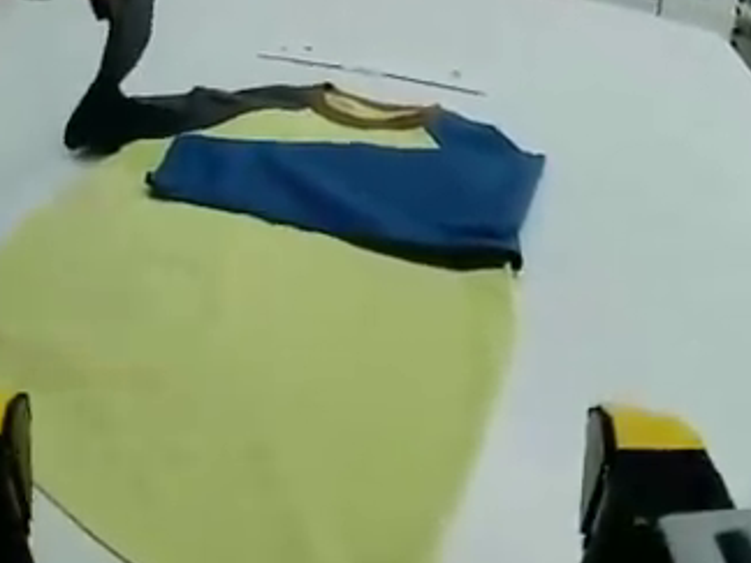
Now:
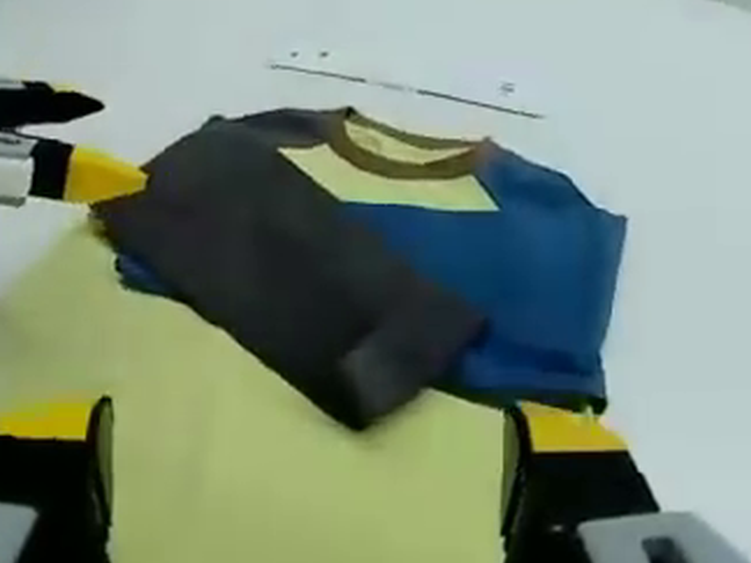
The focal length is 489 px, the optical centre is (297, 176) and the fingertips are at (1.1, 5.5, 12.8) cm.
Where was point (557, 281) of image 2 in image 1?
[483, 190]
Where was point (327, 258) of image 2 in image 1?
[305, 174]
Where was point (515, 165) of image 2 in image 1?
[455, 121]
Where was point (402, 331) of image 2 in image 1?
[363, 216]
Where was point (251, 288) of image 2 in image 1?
[249, 193]
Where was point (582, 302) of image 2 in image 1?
[504, 201]
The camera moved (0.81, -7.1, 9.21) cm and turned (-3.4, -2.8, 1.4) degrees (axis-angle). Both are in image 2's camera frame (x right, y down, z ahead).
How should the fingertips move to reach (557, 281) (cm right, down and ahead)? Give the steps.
Same point in image 1: (483, 190)
Lens distortion: too large to triangulate
Depth ≈ 24.1 cm
Right of the camera ≈ 14.5 cm
Down from the camera ≈ 5.9 cm
Offset = (right, down, depth) - fingertips = (14.5, 5.9, 24.1) - (1.1, 5.5, 12.8) = (13.4, 0.4, 11.3) cm
Would closing now pinch that exact spot? no
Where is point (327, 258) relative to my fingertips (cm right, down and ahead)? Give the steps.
Same point in image 1: (305, 174)
Lens distortion: small
Corrected for the turn = (305, 174) rotated by (3.4, 2.8, -1.4) degrees = (329, 144)
Shift in y = 144 - 258 = -114 px
Pixels from centre = 144 - 176 = -32 px
Depth = (focal length * move down - pixels from centre * move ahead) / shift = (489 * (-7.1) - (-32) * 9.21) / (-114) = (-3471.9 - (-294.72)) / (-114) = -3177.18 / (-114) = 27.9 cm
Right of the camera = (x - centre x) * depth / focal length = (327 - 297) * 27.9 / 489 = 1.7 cm
Down from the camera = (y - centre y) * depth / focal length = (258 - 176) * 27.9 / 489 = 4.7 cm
Offset = (right, down, depth) - fingertips = (1.7, 4.7, 27.9) - (1.1, 5.5, 12.8) = (0.6, -0.8, 15.1) cm
Would closing now pinch that exact spot? no
